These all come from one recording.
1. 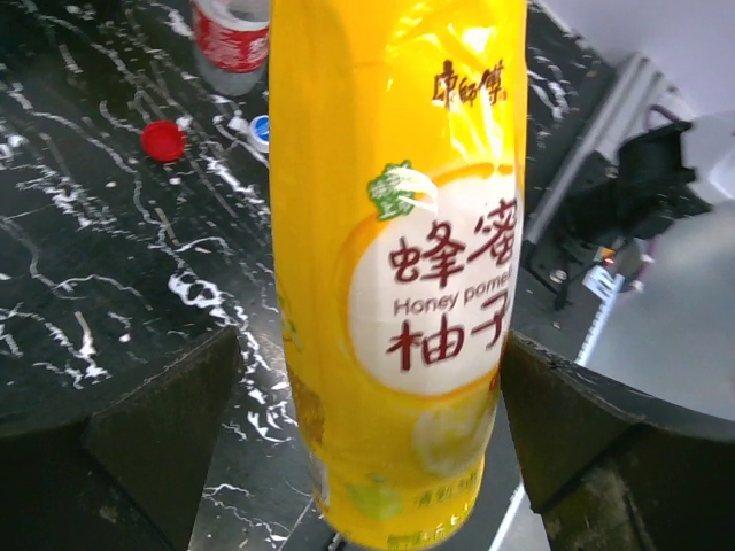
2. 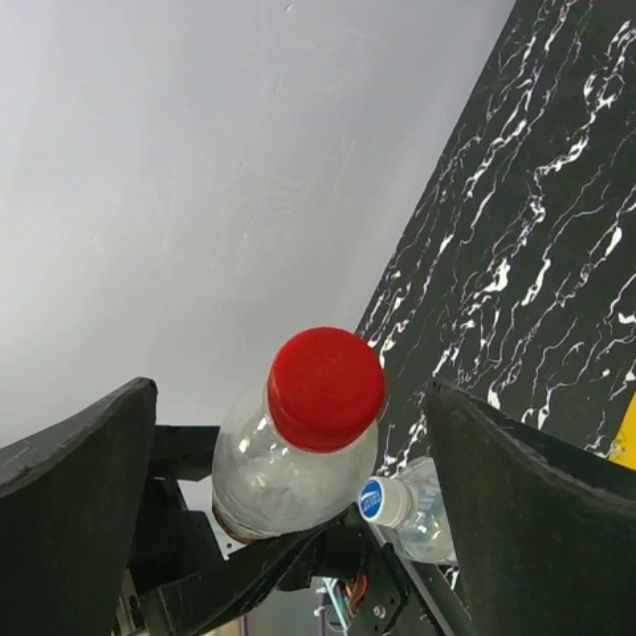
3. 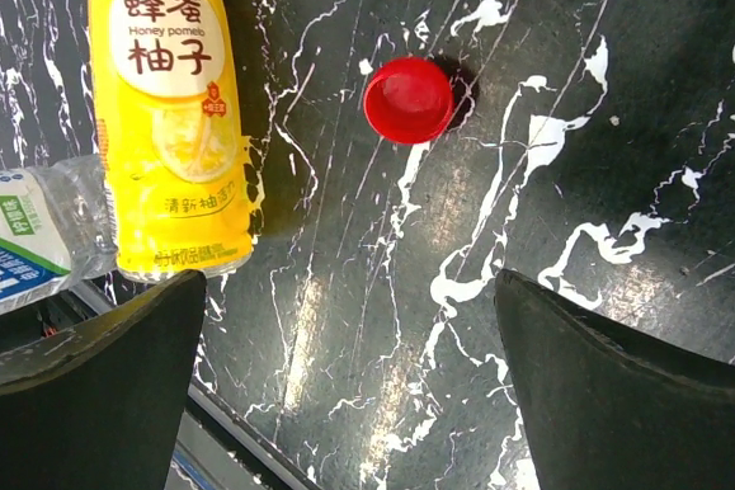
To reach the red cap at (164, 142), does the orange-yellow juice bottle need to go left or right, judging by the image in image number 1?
left
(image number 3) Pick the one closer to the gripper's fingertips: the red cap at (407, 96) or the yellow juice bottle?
red cap
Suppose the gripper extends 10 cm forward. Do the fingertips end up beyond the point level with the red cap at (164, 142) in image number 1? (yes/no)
no
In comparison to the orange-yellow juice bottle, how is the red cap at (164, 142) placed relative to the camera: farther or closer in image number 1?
farther
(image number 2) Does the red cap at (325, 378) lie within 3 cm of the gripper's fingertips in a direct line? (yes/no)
yes
